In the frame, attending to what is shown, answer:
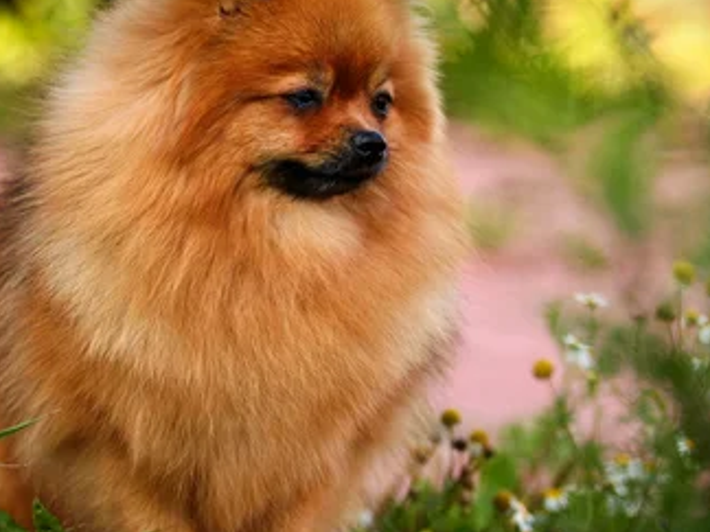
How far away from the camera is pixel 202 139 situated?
311 centimetres

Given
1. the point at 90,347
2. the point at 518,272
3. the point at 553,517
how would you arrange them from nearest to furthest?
the point at 90,347 < the point at 553,517 < the point at 518,272

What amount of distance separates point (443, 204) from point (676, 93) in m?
2.31

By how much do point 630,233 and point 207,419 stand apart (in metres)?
2.04

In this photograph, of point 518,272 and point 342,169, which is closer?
point 342,169

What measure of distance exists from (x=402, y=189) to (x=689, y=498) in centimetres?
198

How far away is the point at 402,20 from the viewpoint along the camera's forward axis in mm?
3435

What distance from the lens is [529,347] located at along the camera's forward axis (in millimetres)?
7337

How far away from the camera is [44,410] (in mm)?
3032

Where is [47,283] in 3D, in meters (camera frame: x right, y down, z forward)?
(-0.69, 0.04, 3.02)

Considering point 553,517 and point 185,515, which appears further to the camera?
point 553,517

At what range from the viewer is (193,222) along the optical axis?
3076 mm

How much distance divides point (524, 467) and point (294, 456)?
1559 millimetres

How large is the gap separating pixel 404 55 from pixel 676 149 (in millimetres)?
2383

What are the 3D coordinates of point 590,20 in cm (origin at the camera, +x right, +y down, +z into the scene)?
(19, -20, 110)

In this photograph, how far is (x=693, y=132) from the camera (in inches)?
42.8

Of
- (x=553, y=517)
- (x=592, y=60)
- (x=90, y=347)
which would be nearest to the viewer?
(x=592, y=60)

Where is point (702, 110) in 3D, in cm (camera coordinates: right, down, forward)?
(27, -12, 108)

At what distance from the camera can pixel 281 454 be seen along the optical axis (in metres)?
3.07

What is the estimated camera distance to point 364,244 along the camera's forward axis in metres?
3.30

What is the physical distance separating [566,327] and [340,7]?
1.49 m

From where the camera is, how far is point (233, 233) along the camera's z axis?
311cm
